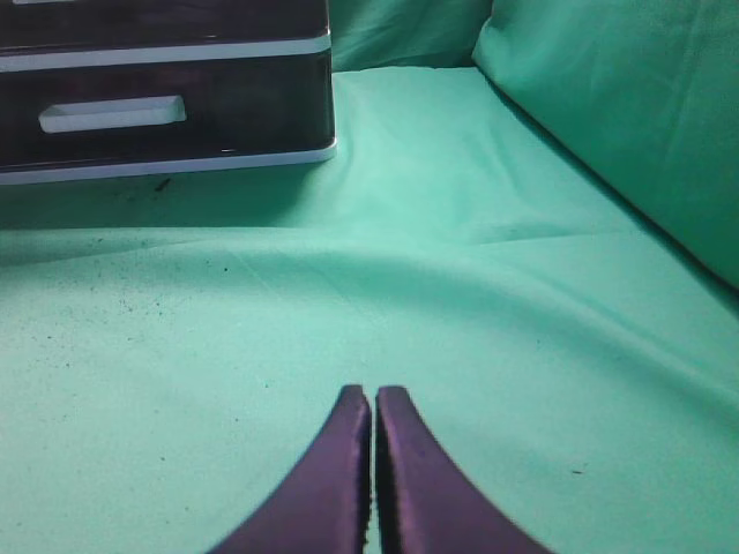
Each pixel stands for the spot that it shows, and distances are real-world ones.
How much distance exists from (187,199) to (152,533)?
0.276 meters

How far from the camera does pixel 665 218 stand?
377 mm

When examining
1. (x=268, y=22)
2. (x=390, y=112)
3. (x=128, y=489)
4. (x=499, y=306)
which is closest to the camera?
(x=128, y=489)

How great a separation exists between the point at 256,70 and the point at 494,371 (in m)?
0.292

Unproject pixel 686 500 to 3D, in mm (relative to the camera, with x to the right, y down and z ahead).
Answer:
(131, 102, 237)

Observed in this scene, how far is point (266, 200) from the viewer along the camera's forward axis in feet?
1.467

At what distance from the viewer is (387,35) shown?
0.679 m

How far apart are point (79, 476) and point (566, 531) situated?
0.211 metres

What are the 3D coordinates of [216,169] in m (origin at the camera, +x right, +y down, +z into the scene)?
(-0.132, -0.074, 0.482)

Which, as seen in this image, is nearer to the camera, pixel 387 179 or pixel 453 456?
pixel 453 456

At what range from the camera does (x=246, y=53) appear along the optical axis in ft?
1.410

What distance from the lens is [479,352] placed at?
304mm

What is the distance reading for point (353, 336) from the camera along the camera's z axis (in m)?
0.316

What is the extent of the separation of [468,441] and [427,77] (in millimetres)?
487

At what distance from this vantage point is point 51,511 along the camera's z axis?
24.1cm

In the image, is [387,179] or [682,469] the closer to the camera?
[682,469]

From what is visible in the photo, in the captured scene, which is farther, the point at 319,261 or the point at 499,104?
the point at 499,104

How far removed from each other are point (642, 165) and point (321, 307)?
241 mm

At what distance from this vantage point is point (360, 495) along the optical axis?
0.078m

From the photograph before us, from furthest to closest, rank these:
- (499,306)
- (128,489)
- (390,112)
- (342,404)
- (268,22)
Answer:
(390,112) > (268,22) > (499,306) > (128,489) > (342,404)

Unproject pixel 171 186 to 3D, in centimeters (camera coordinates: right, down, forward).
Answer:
(-16.5, -5.7, 46.7)

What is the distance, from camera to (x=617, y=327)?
0.316 metres

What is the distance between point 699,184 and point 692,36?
8.6 centimetres
